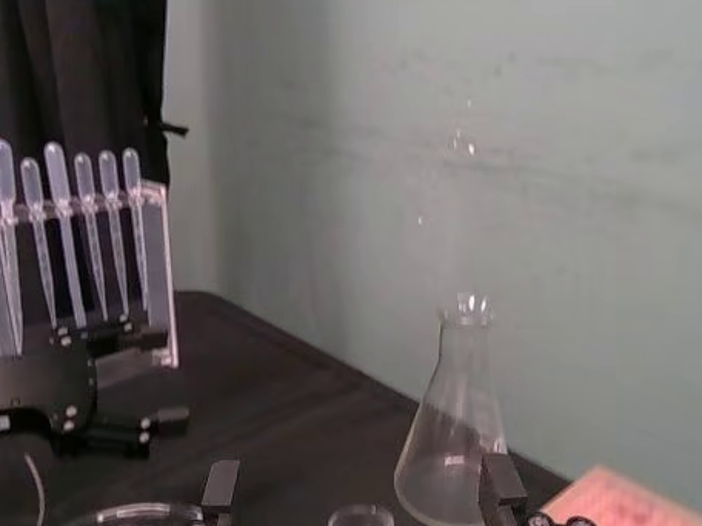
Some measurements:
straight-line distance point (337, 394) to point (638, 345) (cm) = 34
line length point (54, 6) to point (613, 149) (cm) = 73
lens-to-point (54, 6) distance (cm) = 79
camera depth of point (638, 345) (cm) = 68
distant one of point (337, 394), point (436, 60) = point (436, 60)
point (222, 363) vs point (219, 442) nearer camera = point (219, 442)
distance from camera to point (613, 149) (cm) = 66
